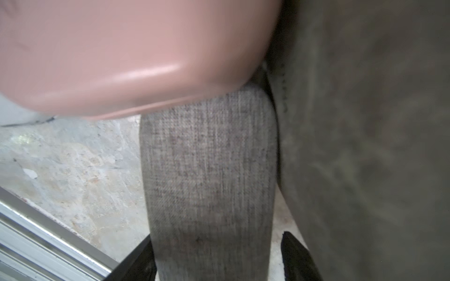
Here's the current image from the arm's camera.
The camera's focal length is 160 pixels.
What's the spacing between the jaw tips and the grey fabric case at (209,182)? (in centimetres) Answer in a sentence.

Distance is 4.8 cm.

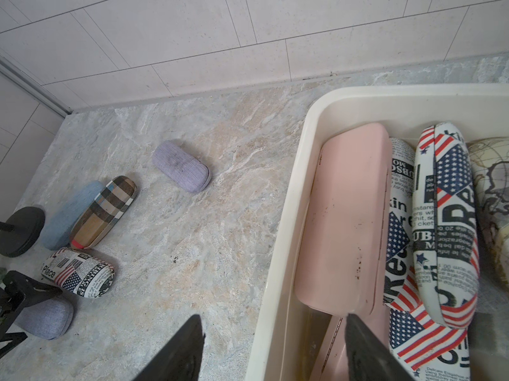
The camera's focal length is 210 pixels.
What's the spacing between the jaw tips and the flag-print case at (444,224)? (in centimetres) Answer in a sentence.

Distance is 14.4 cm.

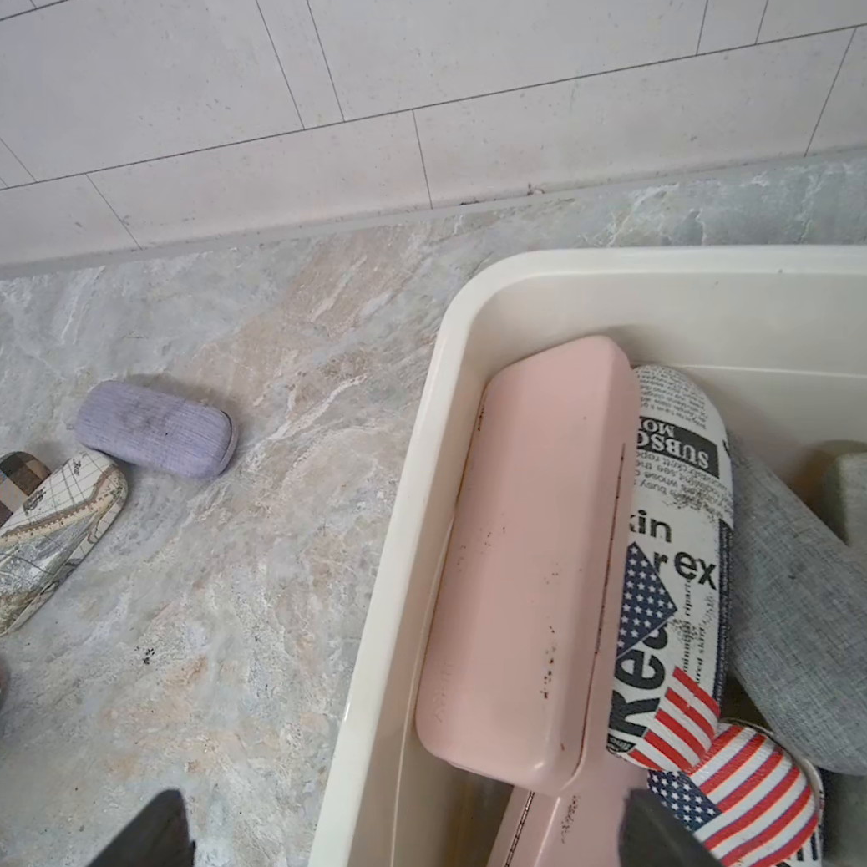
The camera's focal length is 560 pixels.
What's the spacing between the jaw tips and the cream storage box at (746,264)? (in centimetres) Answer in a sentence.

Distance is 23.3 cm.

